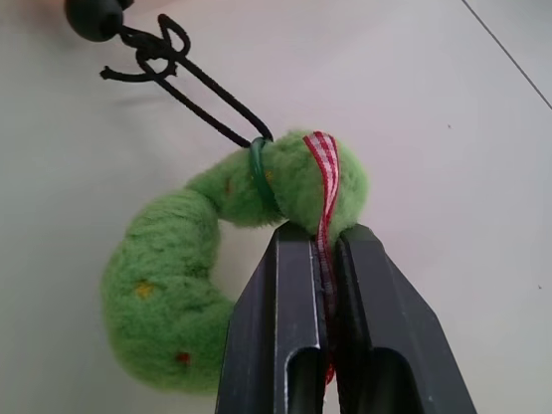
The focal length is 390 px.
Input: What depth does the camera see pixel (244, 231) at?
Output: About 12.7 cm
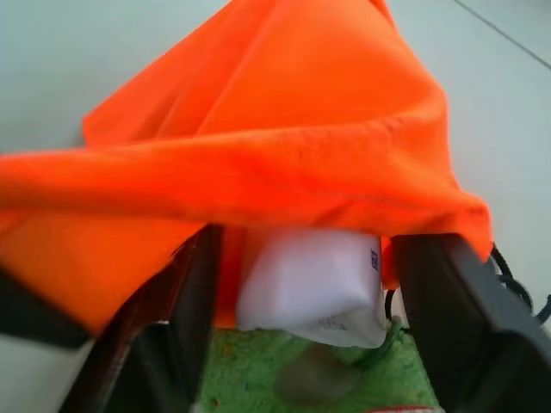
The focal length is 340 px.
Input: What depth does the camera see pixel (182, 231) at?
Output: About 6.7 cm
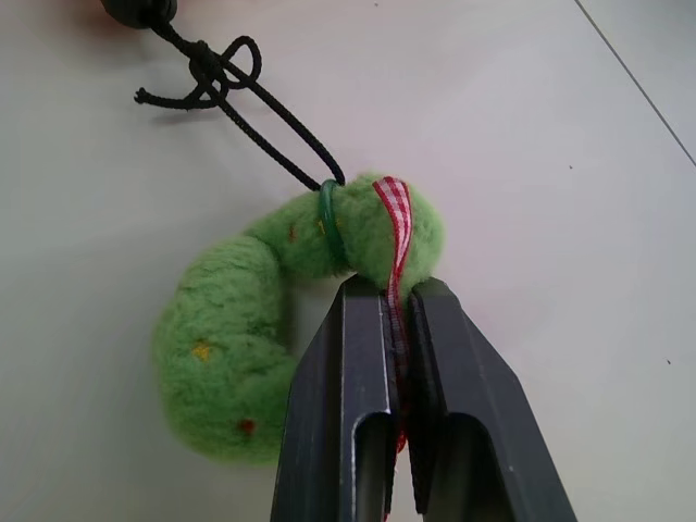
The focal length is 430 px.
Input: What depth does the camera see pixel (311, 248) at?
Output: About 9.9 cm
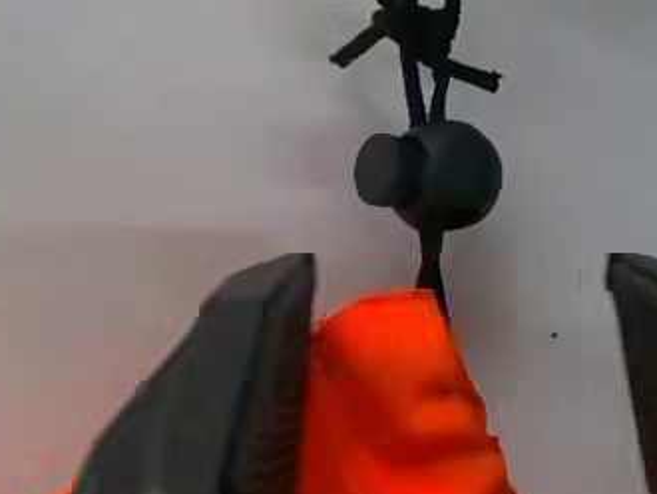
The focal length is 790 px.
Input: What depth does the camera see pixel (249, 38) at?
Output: About 13.3 cm
